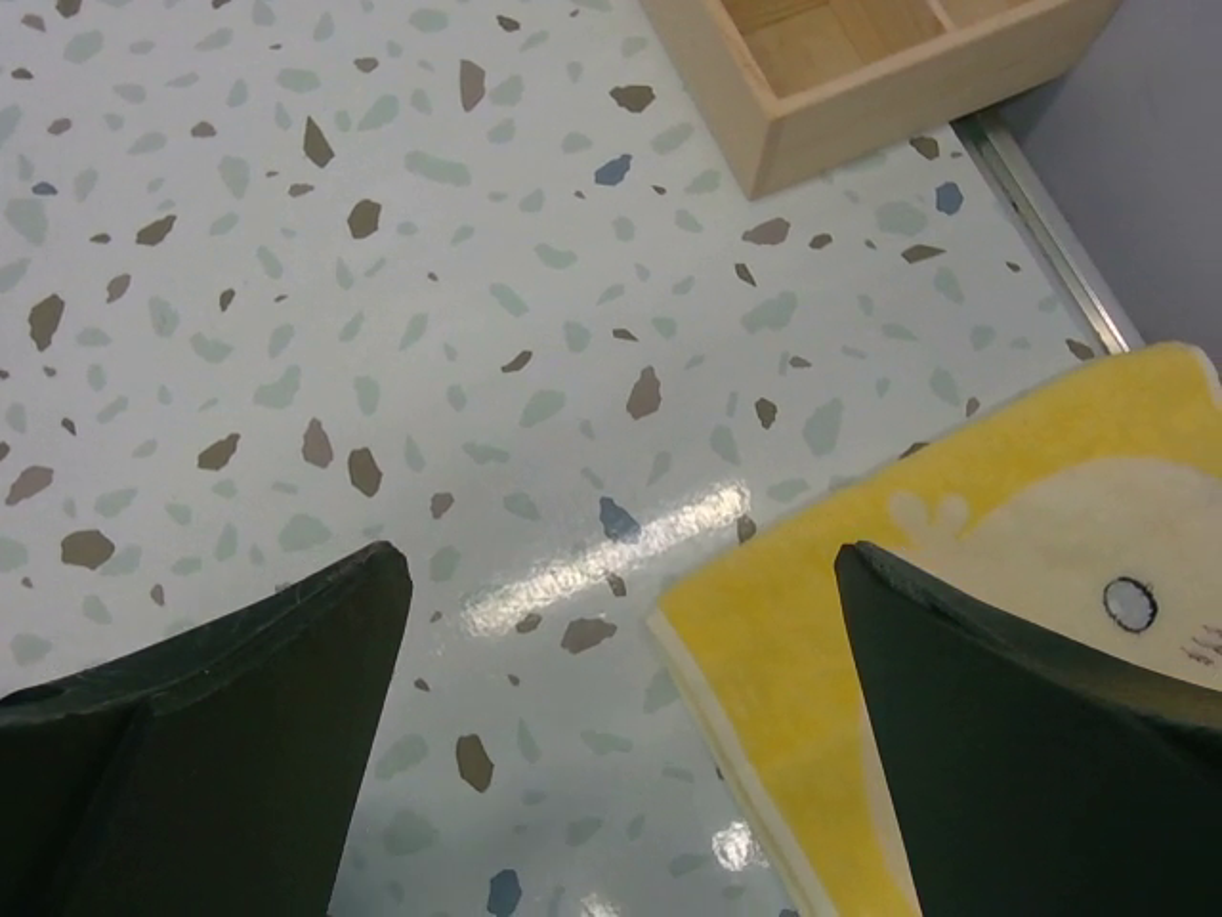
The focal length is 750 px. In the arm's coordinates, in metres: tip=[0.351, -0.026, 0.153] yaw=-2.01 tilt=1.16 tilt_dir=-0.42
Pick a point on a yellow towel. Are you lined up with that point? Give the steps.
Yellow towel: pixel (799, 640)
Where the gripper would land if it went straight down: (634, 622)
Error right in the image ~ 0.060 m
Error up in the image ~ -0.007 m
Image right, in the arm's axes = (cos(yaw), sin(yaw)) = (cos(-2.01), sin(-2.01)) = (-0.425, -0.905)
Image up, in the arm's axes = (-sin(yaw), cos(yaw)) = (0.905, -0.425)
Move = error right * image right + error up * image up = 0.060 * (-0.425, -0.905) + (-0.007) * (0.905, -0.425) = (-0.032, -0.051) m
Target = tip + move = (0.351, -0.026) + (-0.032, -0.051) = (0.319, -0.077) m
Distance to move = sqrt((-0.032)**2 + (-0.051)**2) = 0.060 m
Lined up (within 0.02 m)? 0.060 >= 0.02, so no
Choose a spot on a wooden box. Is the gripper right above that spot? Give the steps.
Wooden box: pixel (860, 77)
Where the gripper would land if it went straight down: (634, 622)
Error right in the image ~ 0.086 m
Error up in the image ~ 0.193 m
Image right, in the arm's axes = (cos(yaw), sin(yaw)) = (cos(-2.01), sin(-2.01)) = (-0.425, -0.905)
Image up, in the arm's axes = (-sin(yaw), cos(yaw)) = (0.905, -0.425)
Move = error right * image right + error up * image up = 0.086 * (-0.425, -0.905) + 0.193 * (0.905, -0.425) = (0.138, -0.160) m
Target = tip + move = (0.351, -0.026) + (0.138, -0.160) = (0.489, -0.186) m
Distance to move = sqrt(0.138**2 + (-0.160)**2) = 0.211 m
Lined up (within 0.02 m)? 0.211 >= 0.02, so no
